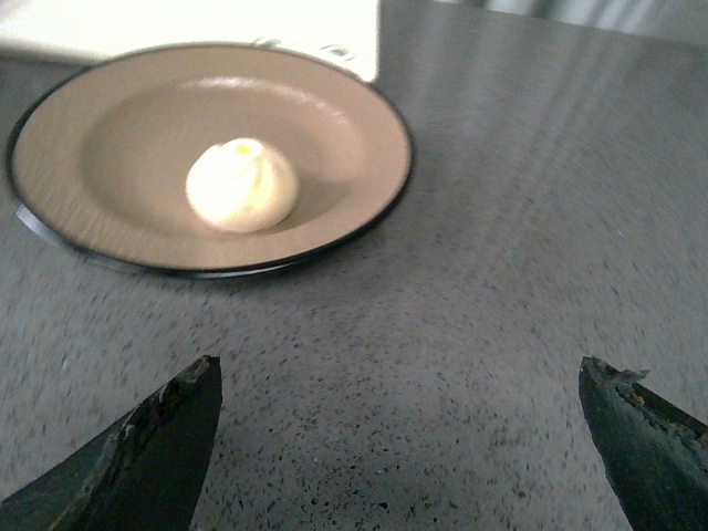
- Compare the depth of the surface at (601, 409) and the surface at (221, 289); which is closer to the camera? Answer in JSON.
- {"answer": "surface at (601, 409)"}
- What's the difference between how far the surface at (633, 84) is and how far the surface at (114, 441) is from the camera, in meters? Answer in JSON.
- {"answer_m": 0.414}
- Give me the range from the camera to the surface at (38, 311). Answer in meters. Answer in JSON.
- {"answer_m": 0.217}
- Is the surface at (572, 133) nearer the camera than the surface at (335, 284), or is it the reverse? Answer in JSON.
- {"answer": "surface at (335, 284)"}
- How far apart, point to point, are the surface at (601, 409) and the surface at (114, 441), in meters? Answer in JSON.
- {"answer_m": 0.093}
